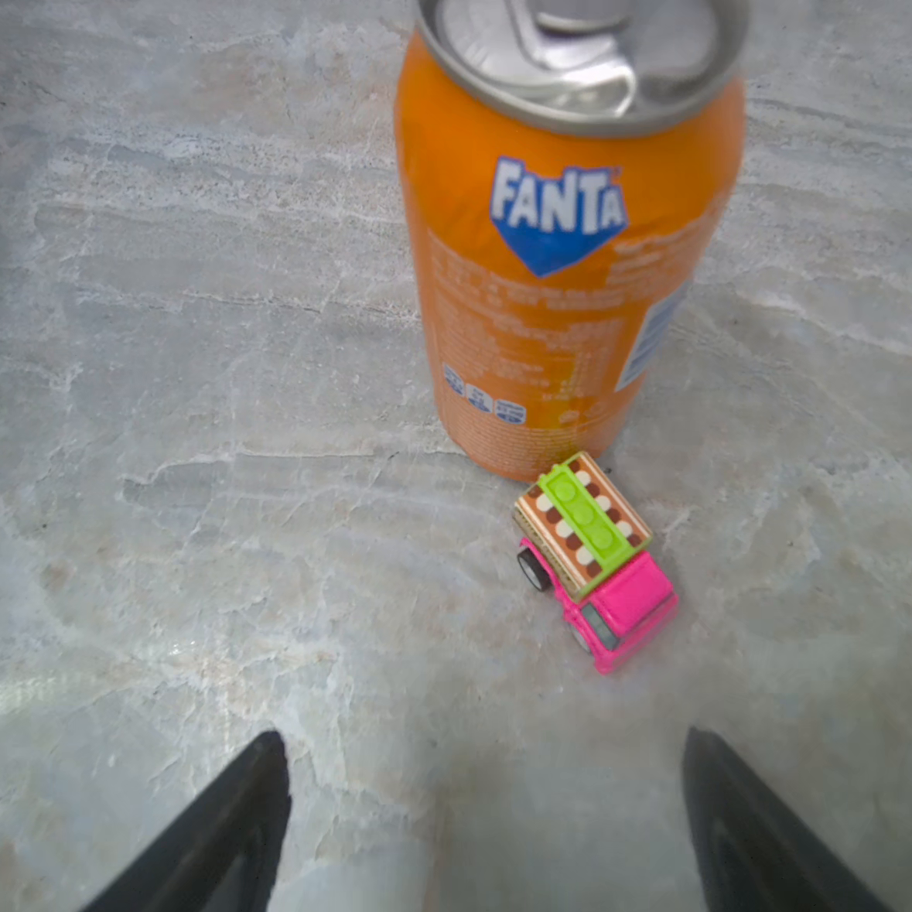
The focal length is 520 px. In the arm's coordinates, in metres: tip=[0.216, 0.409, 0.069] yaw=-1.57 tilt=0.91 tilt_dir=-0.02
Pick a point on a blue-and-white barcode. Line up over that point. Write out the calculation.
Blue-and-white barcode: pixel (657, 317)
Going straight down, the gripper lands at: (475, 750)
Gap right in the picture ≈ 0.035 m
Gap up in the picture ≈ 0.075 m
Picture right, in the arm's axes = (cos(yaw), sin(yaw)) = (cos(-1.57), sin(-1.57)) = (0.001, -1.000)
Picture up, in the arm's axes = (-sin(yaw), cos(yaw)) = (1.000, 0.001)
Move = gap right × picture right + gap up × picture up = 0.035 × (0.001, -1.000) + 0.075 × (1.000, 0.001) = (0.075, -0.035) m
Goal = tip + move = (0.216, 0.409) + (0.075, -0.035) = (0.291, 0.374) m
Distance to move = √(0.075² + (-0.035)²) = 0.083 m
Lined up before moving (within 0.02 m)? 0.083 ≥ 0.02, so no
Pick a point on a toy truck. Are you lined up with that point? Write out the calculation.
Toy truck: pixel (585, 558)
Going straight down, the gripper lands at: (475, 750)
Gap right in the picture ≈ 0.027 m
Gap up in the picture ≈ 0.041 m
Picture right, in the arm's axes = (cos(yaw), sin(yaw)) = (cos(-1.57), sin(-1.57)) = (0.001, -1.000)
Picture up, in the arm's axes = (-sin(yaw), cos(yaw)) = (1.000, 0.001)
Move = gap right × picture right + gap up × picture up = 0.027 × (0.001, -1.000) + 0.041 × (1.000, 0.001) = (0.041, -0.027) m
Goal = tip + move = (0.216, 0.409) + (0.041, -0.027) = (0.257, 0.382) m
Distance to move = √(0.041² + (-0.027)²) = 0.049 m
Lined up (within 0.02 m)? 0.049 ≥ 0.02, so no
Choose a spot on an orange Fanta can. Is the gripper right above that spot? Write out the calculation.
Orange Fanta can: pixel (569, 107)
Going straight down, the gripper lands at: (475, 750)
Gap right in the picture ≈ 0.011 m
Gap up in the picture ≈ 0.078 m
Picture right, in the arm's axes = (cos(yaw), sin(yaw)) = (cos(-1.57), sin(-1.57)) = (0.001, -1.000)
Picture up, in the arm's axes = (-sin(yaw), cos(yaw)) = (1.000, 0.001)
Move = gap right × picture right + gap up × picture up = 0.011 × (0.001, -1.000) + 0.078 × (1.000, 0.001) = (0.078, -0.011) m
Goal = tip + move = (0.216, 0.409) + (0.078, -0.011) = (0.294, 0.398) m
Distance to move = √(0.078² + (-0.011)²) = 0.079 m
Lined up (within 0.02 m)? 0.079 ≥ 0.02, so no
